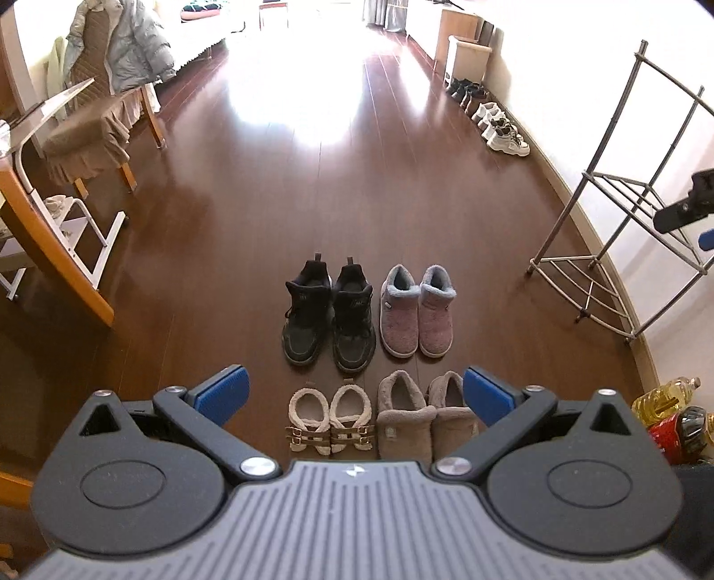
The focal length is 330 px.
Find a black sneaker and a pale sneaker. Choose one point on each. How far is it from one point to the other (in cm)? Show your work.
Black sneaker: pixel (306, 325), depth ~ 85.1 cm
Pale sneaker: pixel (507, 142), depth ~ 150.2 cm
Gap in the image plane ~ 128.1 cm
Depth gap = 150.2 - 85.1 = 65.1 cm
Total distance = sqrt(gap in the image plane**2 + depth gap**2) = sqrt(128.1**2 + 65.1**2) = 143.7 cm
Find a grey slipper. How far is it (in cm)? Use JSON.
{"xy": [405, 417], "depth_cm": 67.5}
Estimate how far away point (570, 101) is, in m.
1.16
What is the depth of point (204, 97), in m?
1.82
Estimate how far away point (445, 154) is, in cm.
148.1
